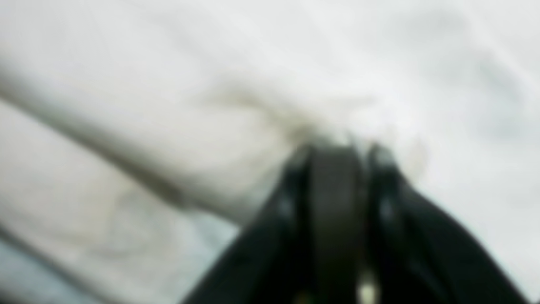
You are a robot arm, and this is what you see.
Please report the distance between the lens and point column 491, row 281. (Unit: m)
0.071 metres
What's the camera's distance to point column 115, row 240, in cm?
12.2 centimetres
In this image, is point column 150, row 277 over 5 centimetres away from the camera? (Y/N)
Y
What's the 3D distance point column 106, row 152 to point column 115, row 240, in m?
0.019 metres
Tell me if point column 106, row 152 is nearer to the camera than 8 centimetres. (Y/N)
N
